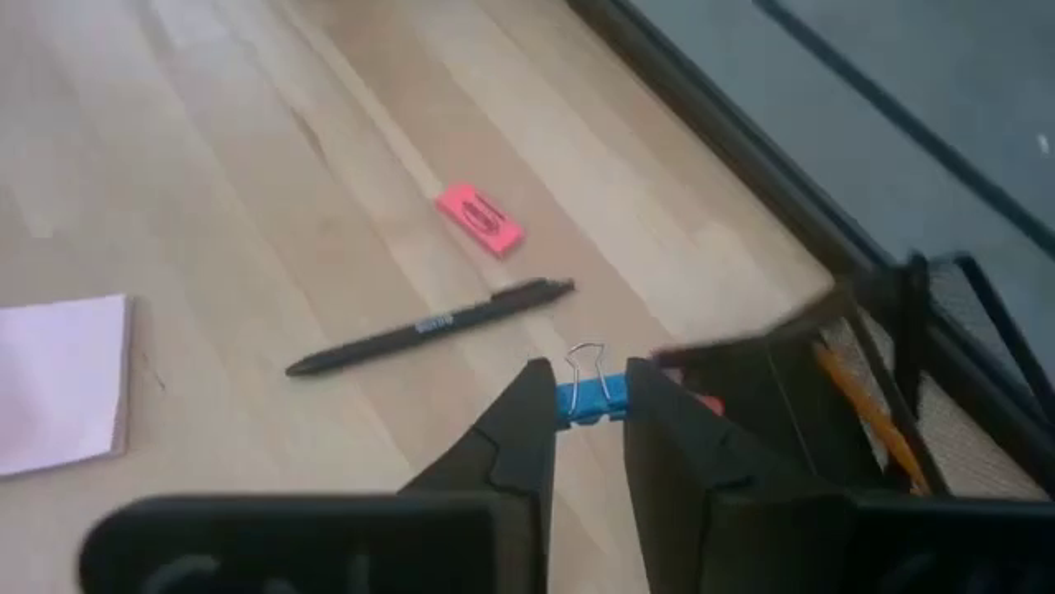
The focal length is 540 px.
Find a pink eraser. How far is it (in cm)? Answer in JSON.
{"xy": [467, 207], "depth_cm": 28.8}
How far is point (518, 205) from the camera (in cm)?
29.7
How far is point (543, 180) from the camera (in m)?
0.304
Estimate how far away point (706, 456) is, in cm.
6.6
